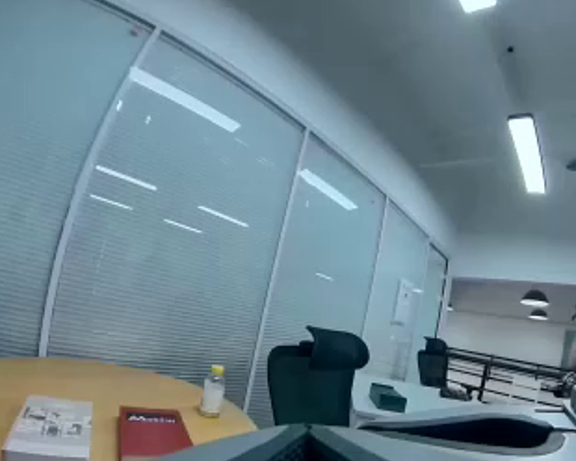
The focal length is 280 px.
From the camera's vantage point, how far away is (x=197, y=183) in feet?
4.69

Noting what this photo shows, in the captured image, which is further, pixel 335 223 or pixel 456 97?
pixel 456 97

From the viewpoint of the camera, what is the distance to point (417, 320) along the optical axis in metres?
2.97

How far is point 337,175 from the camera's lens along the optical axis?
2137mm

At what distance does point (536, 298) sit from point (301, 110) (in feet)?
16.24

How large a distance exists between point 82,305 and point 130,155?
2.280 ft

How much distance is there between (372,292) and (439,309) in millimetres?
1810

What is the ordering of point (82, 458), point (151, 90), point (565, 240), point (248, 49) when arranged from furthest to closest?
point (565, 240) → point (248, 49) → point (151, 90) → point (82, 458)

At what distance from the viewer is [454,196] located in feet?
12.31

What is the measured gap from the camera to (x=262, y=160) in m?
1.70

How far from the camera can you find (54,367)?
0.79 m

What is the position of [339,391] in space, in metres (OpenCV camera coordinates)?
(0.214, 0.674, 1.042)

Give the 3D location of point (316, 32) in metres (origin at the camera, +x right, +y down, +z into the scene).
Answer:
(0.207, -1.603, 2.113)

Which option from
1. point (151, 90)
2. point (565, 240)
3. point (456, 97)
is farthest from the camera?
point (565, 240)

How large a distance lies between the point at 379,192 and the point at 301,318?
1.39 m

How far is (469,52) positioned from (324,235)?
6.512 ft

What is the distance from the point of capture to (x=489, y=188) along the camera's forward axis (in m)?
3.32

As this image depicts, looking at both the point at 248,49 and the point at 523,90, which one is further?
the point at 523,90

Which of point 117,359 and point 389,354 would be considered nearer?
point 117,359

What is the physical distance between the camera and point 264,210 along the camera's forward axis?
1.69 meters

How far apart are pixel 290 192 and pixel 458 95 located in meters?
2.03

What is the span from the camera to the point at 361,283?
225.2 centimetres

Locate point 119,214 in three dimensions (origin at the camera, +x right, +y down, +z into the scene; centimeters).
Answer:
(-74.4, -9.2, 117.6)
